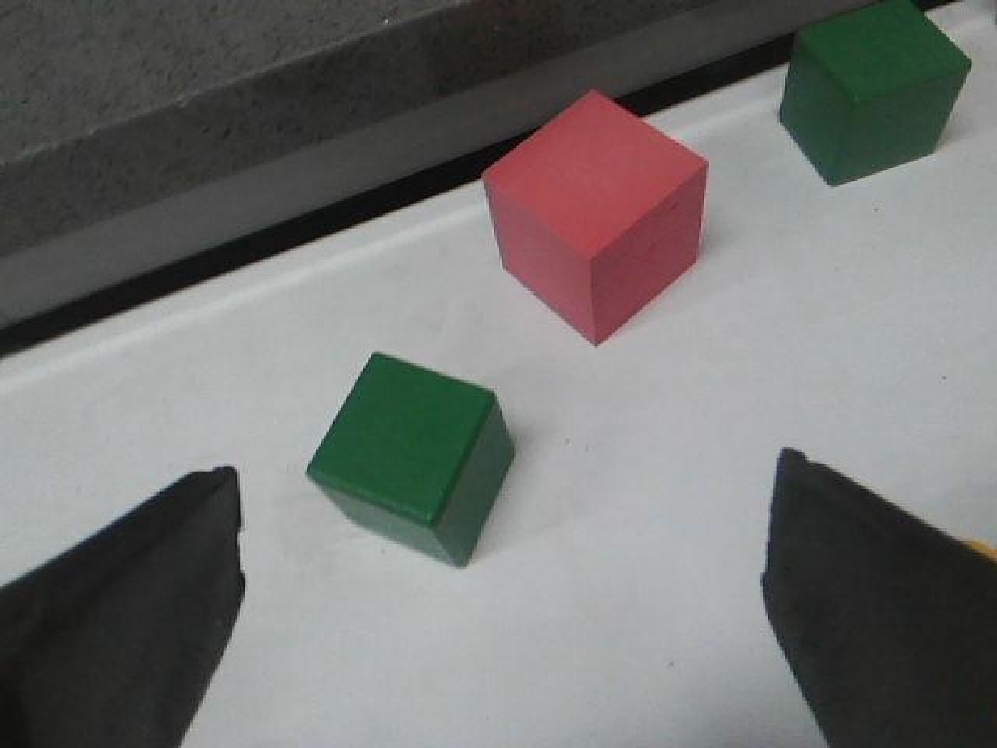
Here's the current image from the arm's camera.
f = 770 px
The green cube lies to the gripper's left.
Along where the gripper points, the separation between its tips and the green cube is 12.1 cm.
